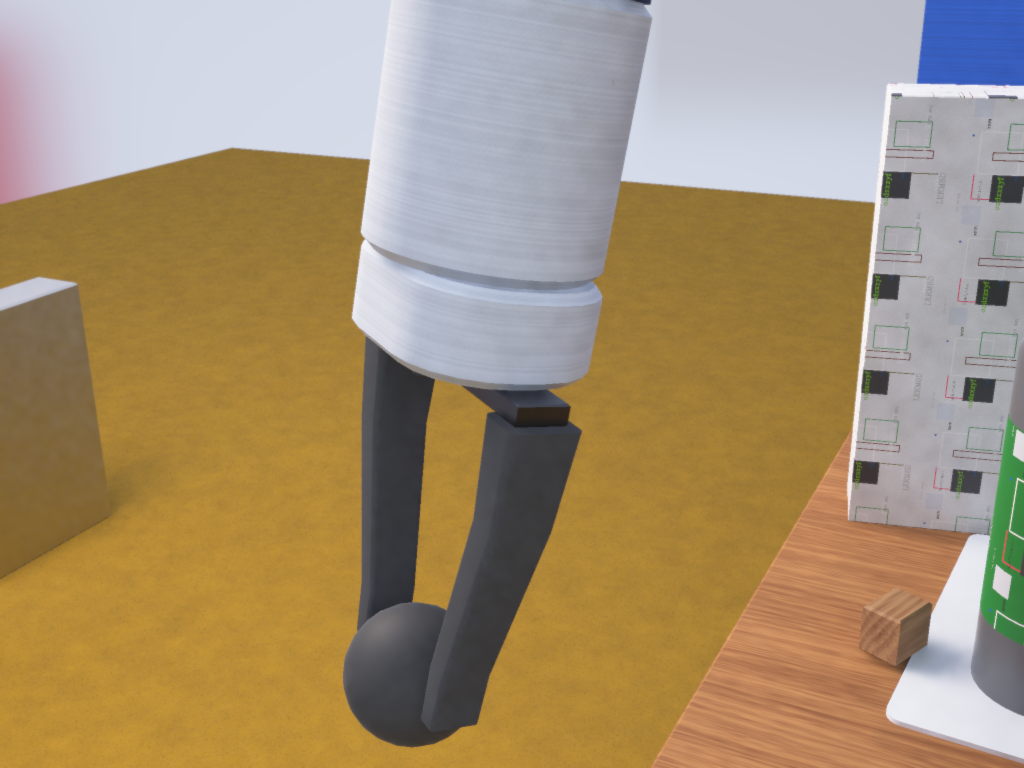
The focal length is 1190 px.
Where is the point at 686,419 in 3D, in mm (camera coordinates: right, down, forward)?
(415, 84, 2835)

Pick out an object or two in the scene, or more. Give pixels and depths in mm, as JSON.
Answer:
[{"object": "block", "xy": [895, 626], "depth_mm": 645}]

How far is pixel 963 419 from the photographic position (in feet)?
2.54

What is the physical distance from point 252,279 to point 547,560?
2146mm

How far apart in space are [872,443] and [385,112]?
57.7cm

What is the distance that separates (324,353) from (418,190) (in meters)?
3.05

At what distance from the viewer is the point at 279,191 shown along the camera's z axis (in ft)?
17.61

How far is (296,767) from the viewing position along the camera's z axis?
1.67 meters

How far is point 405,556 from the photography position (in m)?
0.38

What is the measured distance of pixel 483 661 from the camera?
33.0 cm

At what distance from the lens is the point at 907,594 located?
2.192 feet

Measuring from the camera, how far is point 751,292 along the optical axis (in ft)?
12.51

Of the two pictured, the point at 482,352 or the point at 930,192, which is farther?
the point at 930,192

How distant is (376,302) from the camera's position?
1.034ft

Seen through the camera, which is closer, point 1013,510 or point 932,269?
point 1013,510

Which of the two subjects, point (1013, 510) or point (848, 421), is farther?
point (848, 421)

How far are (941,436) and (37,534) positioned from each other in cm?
187.2

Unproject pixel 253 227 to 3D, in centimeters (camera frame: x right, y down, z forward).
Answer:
(-102.4, -62.0, 472.0)
